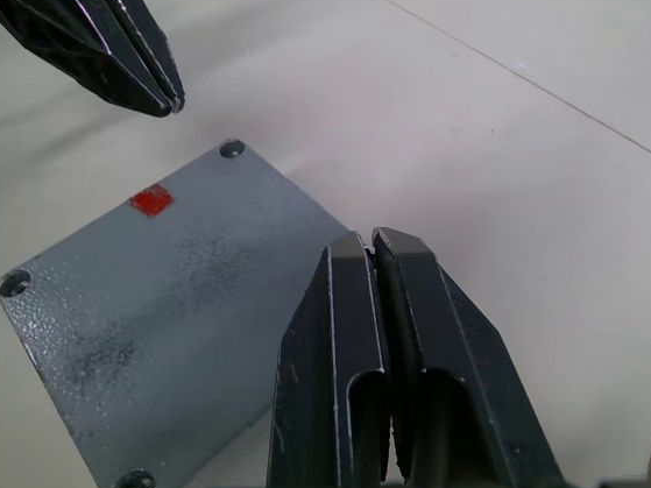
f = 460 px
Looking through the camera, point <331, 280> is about 7.6 cm away.
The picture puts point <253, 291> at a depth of 11.4 cm.
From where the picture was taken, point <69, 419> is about 9.7 cm away.
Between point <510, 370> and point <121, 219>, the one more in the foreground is point <510, 370>.
